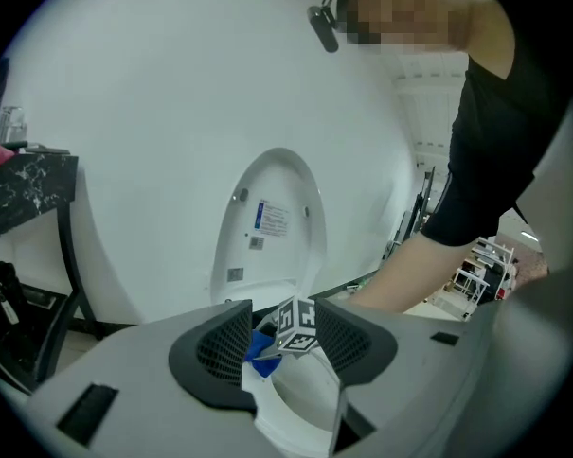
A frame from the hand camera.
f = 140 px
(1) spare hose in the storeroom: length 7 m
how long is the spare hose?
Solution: The spare hose is 7 m long.
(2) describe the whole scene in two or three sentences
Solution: A gripper with two black textured fingers points at a white toilet against a plain white wall, with a patterned black and white cube and something blue between the fingers. A person in a black short-sleeved top leans in from the right, face blurred out. There's a dark marble-look table on the left and some racks and clutter in the background on the right.
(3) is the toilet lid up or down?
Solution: The lid is up.
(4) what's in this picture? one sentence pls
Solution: A wrist or gripper camera view of two dark gripper fingers in front of a white toilet with its lid up, with a person's arm reaching in from the right.
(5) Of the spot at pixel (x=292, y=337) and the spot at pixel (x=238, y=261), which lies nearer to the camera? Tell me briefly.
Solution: Going with the spot at pixel (x=292, y=337).
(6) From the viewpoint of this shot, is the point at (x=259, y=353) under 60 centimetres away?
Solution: yep
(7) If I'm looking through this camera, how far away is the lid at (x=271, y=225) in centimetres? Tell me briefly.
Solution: Roughly 47.1 centimetres from the viewpoint.
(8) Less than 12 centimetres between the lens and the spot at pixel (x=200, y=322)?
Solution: yep
